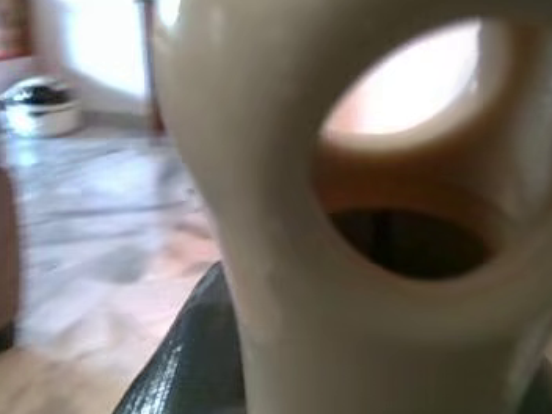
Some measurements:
Can you measure point (482, 355) to point (315, 126), in centimeters?
2.7cm.
distance camera point (315, 126)
[a] 8.1cm [b] 5.7cm
[b]
camera to point (432, 361) distance pls
[a] 6.0cm [b] 9.7cm
[a]
